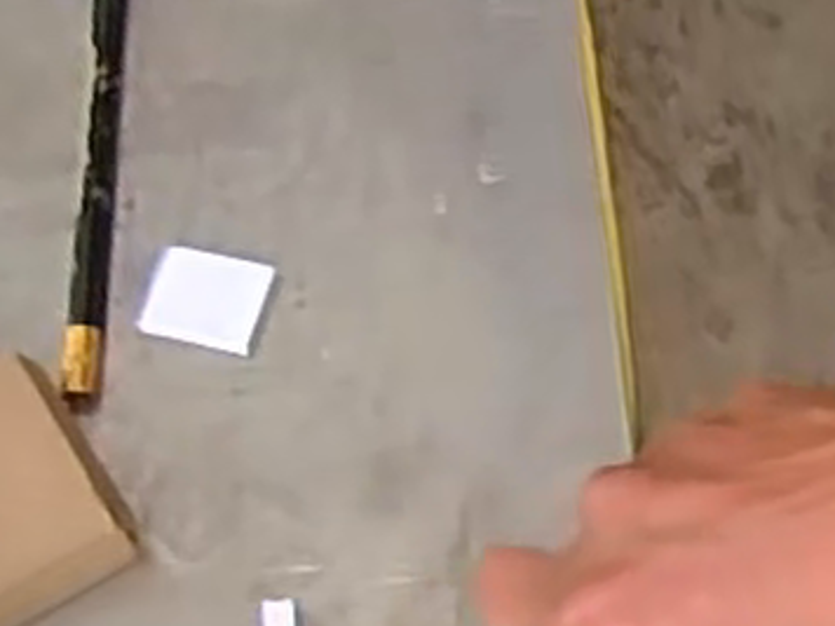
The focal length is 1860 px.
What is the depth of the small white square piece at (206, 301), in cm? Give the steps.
Edge pixels: (148, 283), (264, 312)
Physical size: about 3.3 cm
Size in the image = sqrt((264 - 148)^2 + (312 - 283)^2) = 120 px
Distance from the camera = focal length * physical size / size in the image = 1860 * 3.3 / 120 = 51.1 cm
